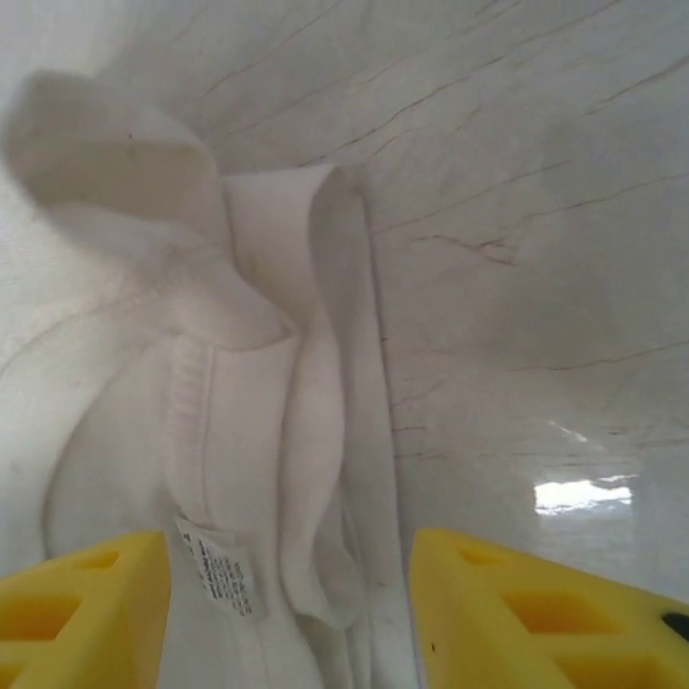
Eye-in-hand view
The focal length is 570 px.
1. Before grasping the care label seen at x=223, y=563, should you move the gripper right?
no
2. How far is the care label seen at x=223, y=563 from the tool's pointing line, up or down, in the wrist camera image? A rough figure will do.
down 39 millimetres
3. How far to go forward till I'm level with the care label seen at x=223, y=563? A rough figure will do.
35 millimetres
